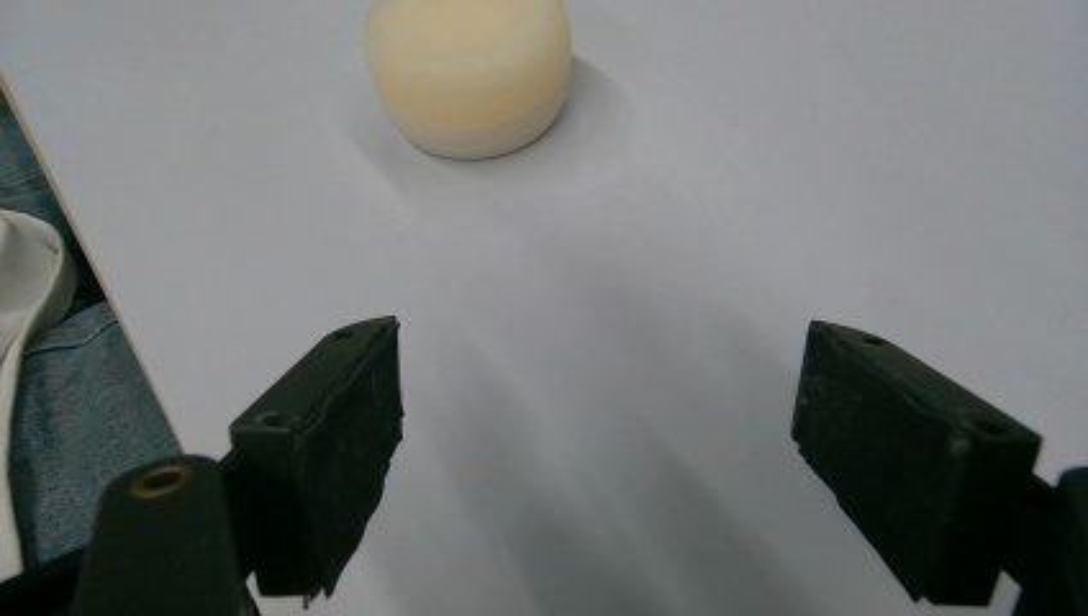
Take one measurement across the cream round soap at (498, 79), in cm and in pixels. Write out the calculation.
Actual span ~ 6.0 cm
Edges: (373, 79), (568, 79)
Span in the image = 568 - 373 = 195 px
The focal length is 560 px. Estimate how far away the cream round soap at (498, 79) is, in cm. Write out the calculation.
Depth = focal length * actual span / span in the image = 560 * 6.0 / 195 = 17.2 cm
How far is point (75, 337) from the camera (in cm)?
27.4
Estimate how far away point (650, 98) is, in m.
0.189
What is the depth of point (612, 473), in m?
0.129
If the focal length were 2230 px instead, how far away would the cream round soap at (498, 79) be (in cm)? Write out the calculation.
Depth = focal length * actual span / span in the image = 2230 * 6.0 / 195 = 68.6 cm
